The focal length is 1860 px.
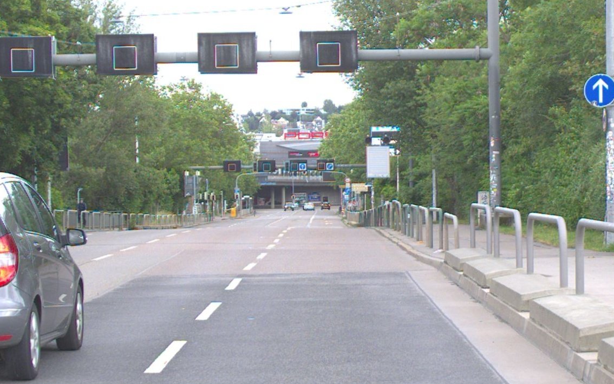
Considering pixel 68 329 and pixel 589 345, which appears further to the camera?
pixel 68 329

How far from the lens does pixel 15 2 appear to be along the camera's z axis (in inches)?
2819

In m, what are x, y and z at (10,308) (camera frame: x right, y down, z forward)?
(-2.03, 0.79, 12.73)

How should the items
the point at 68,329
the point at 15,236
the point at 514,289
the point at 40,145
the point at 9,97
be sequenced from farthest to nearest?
the point at 40,145
the point at 9,97
the point at 514,289
the point at 68,329
the point at 15,236

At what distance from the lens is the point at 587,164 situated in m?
46.7

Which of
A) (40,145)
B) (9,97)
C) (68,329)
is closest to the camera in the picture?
(68,329)

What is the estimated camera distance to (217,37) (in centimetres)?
5774

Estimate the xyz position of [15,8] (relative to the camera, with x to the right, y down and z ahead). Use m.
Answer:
(-11.28, -7.07, 72.31)

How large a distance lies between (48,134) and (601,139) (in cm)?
3931

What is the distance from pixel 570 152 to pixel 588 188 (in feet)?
18.5

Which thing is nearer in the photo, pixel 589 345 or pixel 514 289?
pixel 589 345

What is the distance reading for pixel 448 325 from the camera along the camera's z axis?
62.9 ft

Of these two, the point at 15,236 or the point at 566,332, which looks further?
the point at 566,332

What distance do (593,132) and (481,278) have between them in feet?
60.9

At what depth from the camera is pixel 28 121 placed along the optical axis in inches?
3109

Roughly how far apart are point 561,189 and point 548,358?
130ft

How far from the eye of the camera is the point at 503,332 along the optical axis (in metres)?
17.9

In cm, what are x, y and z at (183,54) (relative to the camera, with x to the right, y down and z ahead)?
(-386, -426, 5818)

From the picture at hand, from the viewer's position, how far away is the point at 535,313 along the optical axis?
59.2 ft

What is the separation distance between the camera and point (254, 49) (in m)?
57.7

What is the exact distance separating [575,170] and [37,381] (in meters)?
35.9

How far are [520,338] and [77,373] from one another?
4618 millimetres

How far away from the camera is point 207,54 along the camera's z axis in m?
58.2
